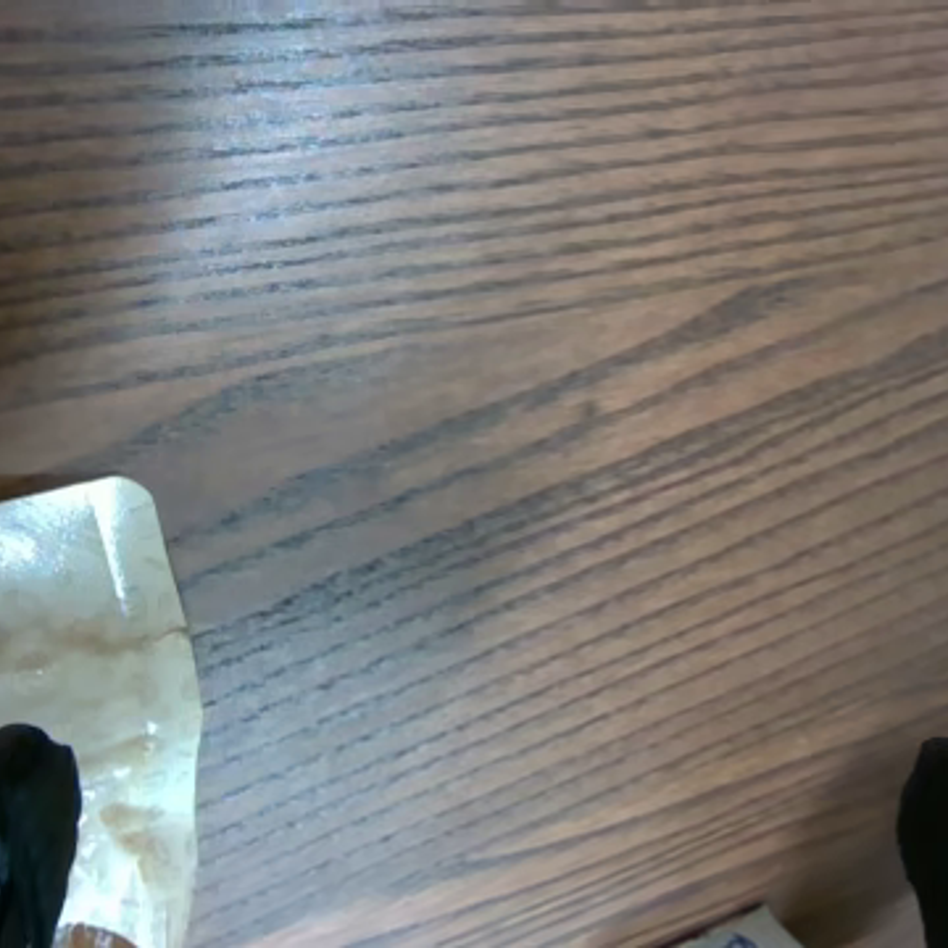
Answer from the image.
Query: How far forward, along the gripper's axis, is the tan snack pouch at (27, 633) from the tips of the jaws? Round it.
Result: 3 centimetres.
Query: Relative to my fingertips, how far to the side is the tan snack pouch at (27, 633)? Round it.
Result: Left 7 centimetres.
